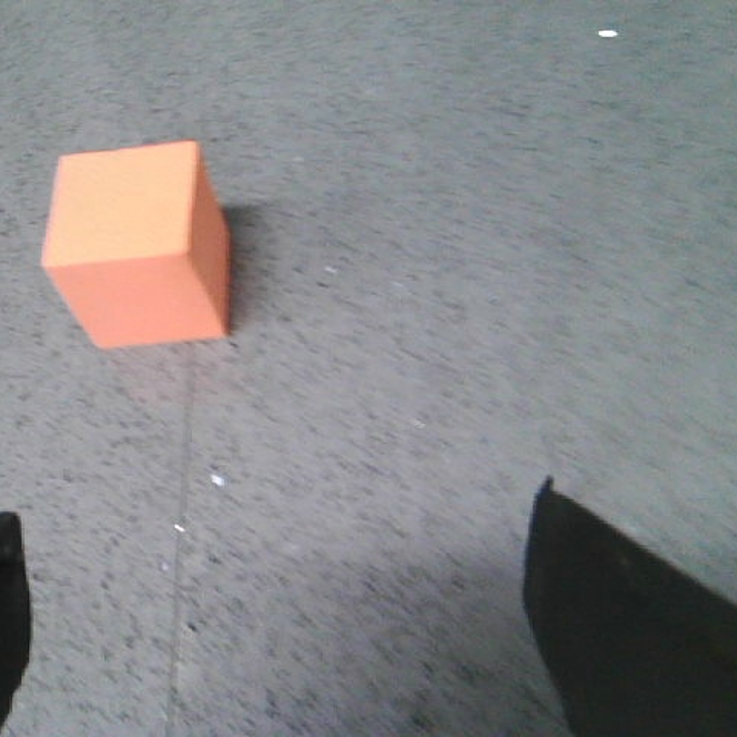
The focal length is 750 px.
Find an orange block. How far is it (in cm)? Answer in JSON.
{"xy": [135, 252], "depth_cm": 29.0}
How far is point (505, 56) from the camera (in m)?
0.404
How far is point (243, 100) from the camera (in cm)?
41.8
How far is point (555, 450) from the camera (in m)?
0.288
